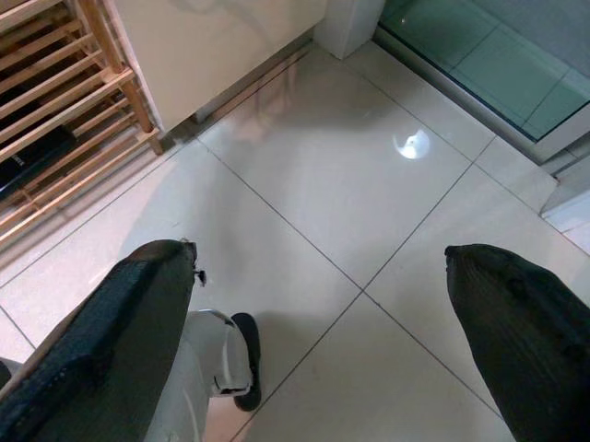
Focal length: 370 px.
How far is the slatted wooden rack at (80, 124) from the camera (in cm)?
63.4
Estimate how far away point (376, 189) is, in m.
0.865
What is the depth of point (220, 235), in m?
0.811
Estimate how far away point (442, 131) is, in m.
0.919
